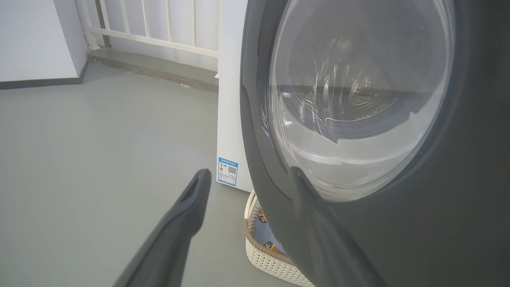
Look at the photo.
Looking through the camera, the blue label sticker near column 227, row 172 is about 63.0 centimetres away.
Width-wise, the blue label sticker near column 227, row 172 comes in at 6.7 centimetres.
